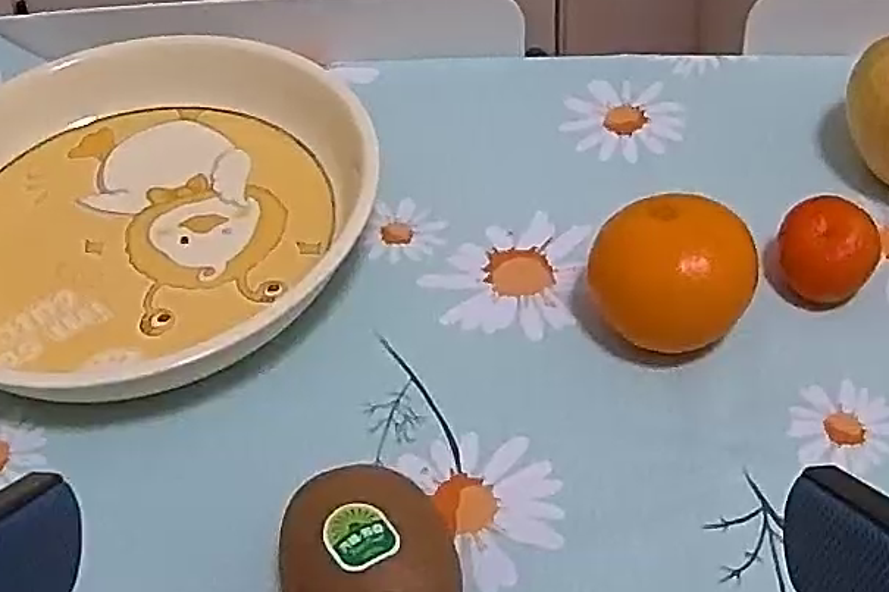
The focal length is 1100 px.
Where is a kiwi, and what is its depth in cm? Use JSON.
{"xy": [369, 570], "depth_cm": 27.9}
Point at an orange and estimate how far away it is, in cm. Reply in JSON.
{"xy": [670, 271], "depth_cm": 35.4}
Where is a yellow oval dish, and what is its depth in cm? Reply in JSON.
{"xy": [132, 212], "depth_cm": 43.8}
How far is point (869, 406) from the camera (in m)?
0.354
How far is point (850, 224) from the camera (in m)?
0.376
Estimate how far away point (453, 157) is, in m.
0.461
